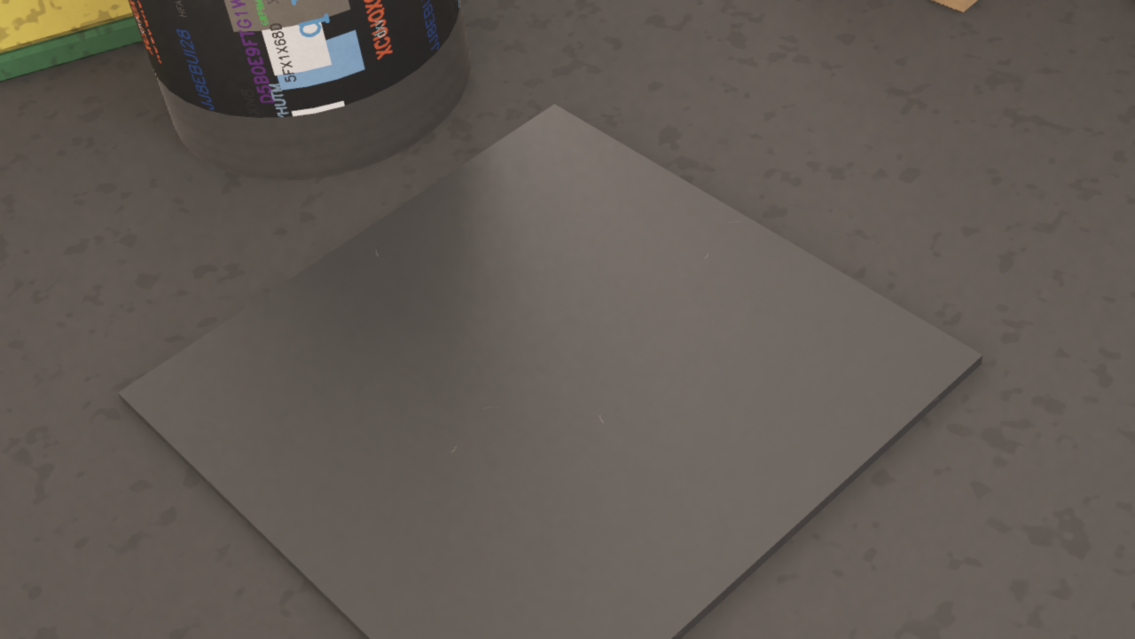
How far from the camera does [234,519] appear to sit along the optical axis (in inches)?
8.95

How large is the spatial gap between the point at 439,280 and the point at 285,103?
0.045 metres

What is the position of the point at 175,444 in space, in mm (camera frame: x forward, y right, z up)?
(236, -62, -20)

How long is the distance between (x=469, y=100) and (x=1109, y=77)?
0.121 meters

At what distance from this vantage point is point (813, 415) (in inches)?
8.95

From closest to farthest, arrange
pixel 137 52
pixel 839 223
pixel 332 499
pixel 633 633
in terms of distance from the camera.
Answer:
pixel 633 633
pixel 332 499
pixel 839 223
pixel 137 52

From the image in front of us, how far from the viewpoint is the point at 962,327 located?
240mm

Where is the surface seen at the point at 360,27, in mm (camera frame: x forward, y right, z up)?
(263, -36, 51)

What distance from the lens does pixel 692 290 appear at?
9.78 inches

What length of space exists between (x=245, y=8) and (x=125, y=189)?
0.051 m

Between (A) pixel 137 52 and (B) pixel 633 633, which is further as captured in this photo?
(A) pixel 137 52

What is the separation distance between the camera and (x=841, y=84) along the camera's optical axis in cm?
28.6

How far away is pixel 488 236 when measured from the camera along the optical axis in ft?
0.861

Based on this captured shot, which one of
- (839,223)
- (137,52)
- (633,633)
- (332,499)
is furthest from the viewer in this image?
(137,52)

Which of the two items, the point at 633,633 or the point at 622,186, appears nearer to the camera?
the point at 633,633

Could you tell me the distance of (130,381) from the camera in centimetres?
25.0

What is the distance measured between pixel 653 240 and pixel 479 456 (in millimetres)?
53

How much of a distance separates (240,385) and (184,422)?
11mm

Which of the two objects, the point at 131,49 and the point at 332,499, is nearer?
the point at 332,499

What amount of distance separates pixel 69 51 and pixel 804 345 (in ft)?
0.561

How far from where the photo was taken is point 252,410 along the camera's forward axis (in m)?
0.239

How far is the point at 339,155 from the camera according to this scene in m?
0.279

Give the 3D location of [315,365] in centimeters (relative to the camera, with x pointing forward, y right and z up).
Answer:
(24.5, -4.1, -0.7)
